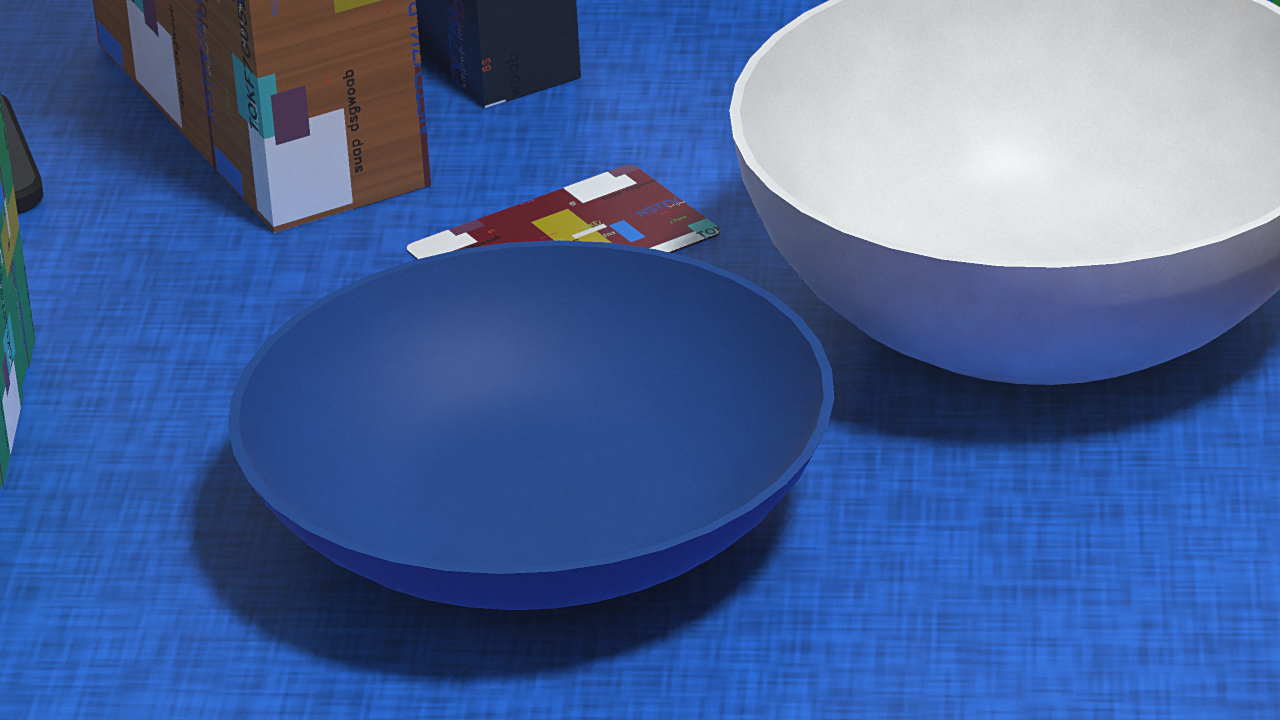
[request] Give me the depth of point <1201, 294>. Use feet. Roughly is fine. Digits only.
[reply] 4
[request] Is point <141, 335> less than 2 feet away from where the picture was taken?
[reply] No
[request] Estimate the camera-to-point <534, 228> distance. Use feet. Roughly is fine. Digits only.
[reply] 5
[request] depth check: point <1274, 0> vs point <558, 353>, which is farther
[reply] point <1274, 0>
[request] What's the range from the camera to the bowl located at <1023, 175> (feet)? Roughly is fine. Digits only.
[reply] 5
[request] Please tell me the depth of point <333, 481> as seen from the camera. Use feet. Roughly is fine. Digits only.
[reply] 4
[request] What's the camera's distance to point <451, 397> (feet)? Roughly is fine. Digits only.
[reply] 4
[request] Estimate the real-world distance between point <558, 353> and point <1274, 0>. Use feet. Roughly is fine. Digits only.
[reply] 7
